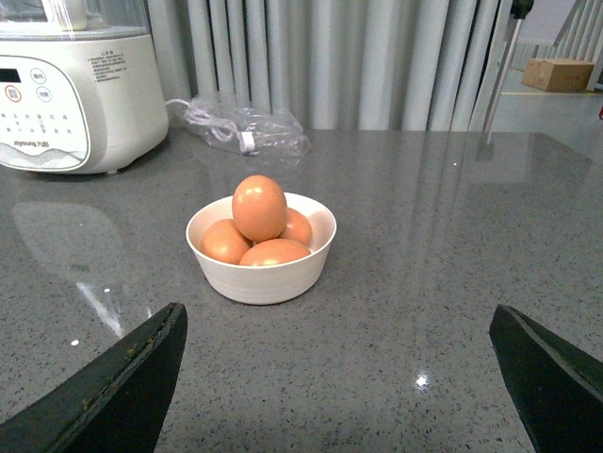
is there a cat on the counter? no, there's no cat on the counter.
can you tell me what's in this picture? a white bowl of brown eggs sits on a dark speckled countertop, with a white appliance and a clear plastic bag behind it and dark gripper fingers at the bottom corners.
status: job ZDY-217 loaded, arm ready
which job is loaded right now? job ZDY-217 is loaded.
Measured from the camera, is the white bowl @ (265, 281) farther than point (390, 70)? No
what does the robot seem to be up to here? it looks like the gripper is getting ready to pick up an egg or place one in the bowl.
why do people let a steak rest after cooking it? resting helps the meat hold on to its juices when you cut it.
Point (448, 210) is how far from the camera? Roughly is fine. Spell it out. Forty-two centimetres
